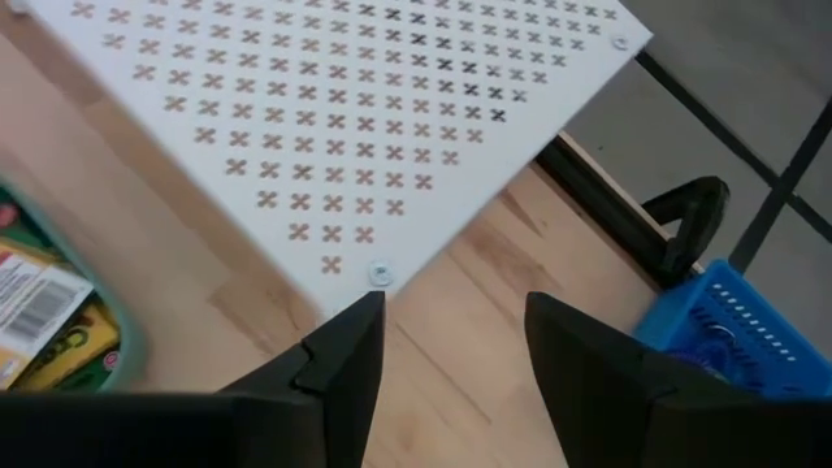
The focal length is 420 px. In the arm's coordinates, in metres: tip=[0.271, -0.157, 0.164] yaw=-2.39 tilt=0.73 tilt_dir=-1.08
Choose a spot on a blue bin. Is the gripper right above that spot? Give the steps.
Blue bin: at (711, 310)
Where the gripper would land: (420, 329)
Offset right in the image ≈ 0.253 m
Offset up in the image ≈ 0.036 m
Image right, in the arm's axes = (cos(yaw), sin(yaw)) = (cos(-2.39), sin(-2.39)) = (-0.731, -0.683)
Image up, in the arm's axes = (-sin(yaw), cos(yaw)) = (0.683, -0.731)
Move = offset right × image right + offset up × image up = 0.253 × (-0.731, -0.683) + 0.036 × (0.683, -0.731) = (-0.160, -0.199) m
New position = tip + move = (0.271, -0.157) + (-0.160, -0.199) = (0.111, -0.356) m
Distance to move = √((-0.160)² + (-0.199)²) = 0.255 m
Lined up (within 0.02 m)? 0.255 ≥ 0.02, so no
